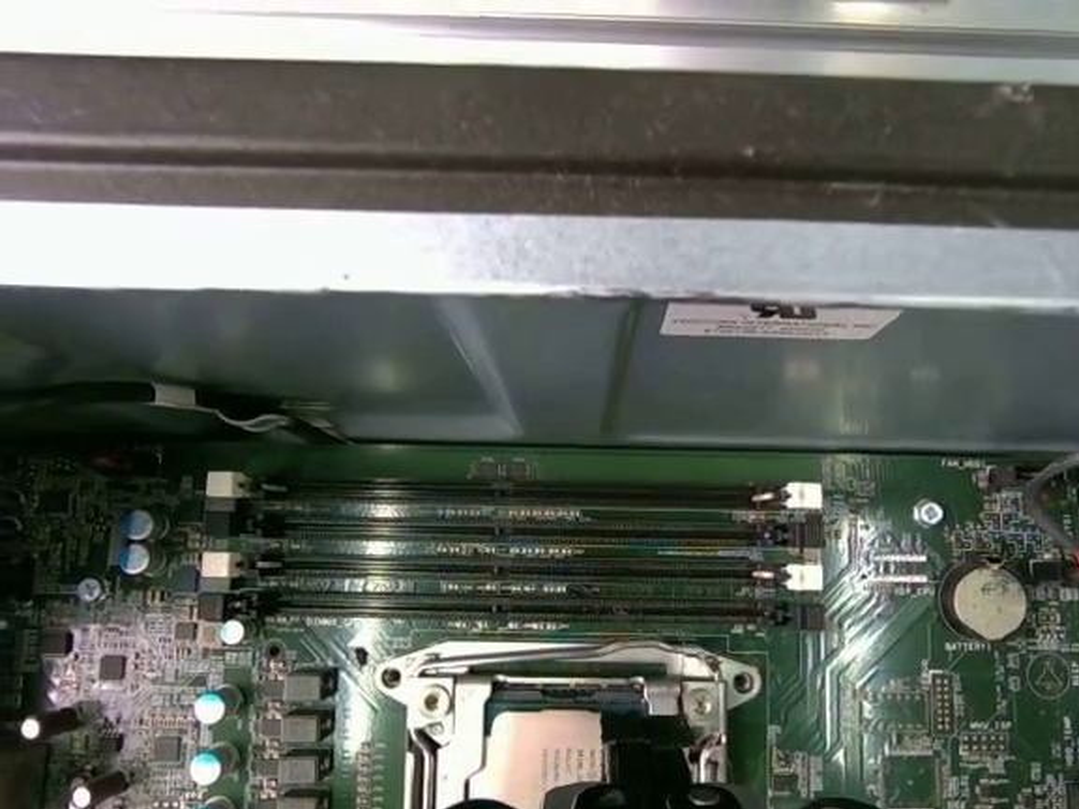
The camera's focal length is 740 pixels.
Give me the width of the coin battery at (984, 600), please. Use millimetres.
23 millimetres.
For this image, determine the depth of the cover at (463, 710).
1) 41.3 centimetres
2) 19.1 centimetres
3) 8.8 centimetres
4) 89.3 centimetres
2)
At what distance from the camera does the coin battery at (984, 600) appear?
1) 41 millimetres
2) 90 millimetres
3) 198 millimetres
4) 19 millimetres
3)
